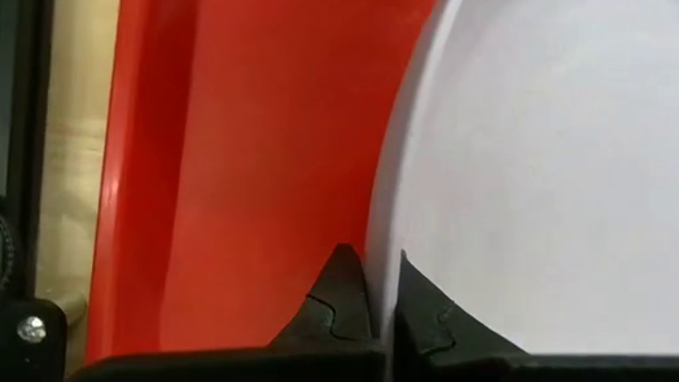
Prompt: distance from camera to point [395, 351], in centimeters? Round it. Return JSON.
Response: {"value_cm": 7}

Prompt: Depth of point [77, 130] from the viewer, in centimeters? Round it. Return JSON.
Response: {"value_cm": 17}

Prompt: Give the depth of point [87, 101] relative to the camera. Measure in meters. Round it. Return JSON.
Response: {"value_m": 0.17}

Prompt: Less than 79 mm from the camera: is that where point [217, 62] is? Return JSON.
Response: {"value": false}

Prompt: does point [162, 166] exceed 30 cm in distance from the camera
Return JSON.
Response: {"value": false}

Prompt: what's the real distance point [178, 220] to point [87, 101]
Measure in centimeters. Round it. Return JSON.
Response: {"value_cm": 6}

